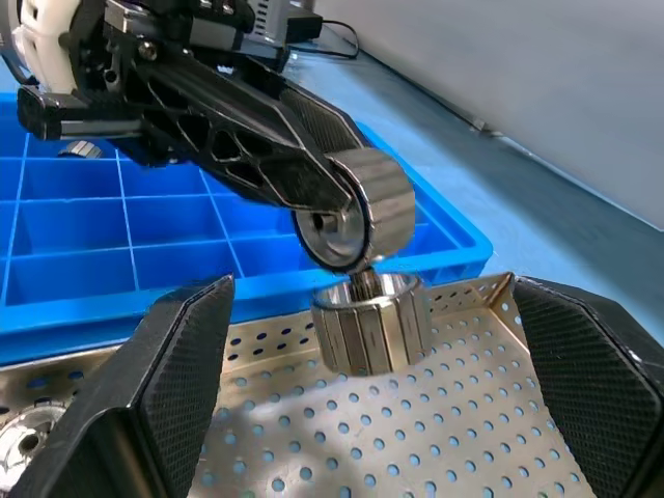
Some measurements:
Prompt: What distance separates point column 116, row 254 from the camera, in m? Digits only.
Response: 0.236

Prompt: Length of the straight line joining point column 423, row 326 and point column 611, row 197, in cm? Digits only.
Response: 61.9

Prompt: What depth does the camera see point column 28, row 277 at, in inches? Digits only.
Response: 8.6

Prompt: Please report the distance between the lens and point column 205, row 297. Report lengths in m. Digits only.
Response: 0.082

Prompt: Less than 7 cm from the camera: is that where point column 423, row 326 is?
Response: Nope

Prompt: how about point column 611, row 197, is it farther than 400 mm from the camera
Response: Yep

